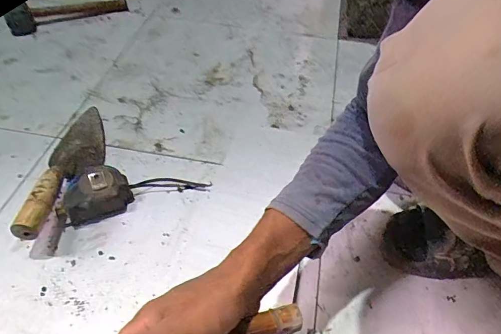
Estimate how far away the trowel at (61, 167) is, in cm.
64.1
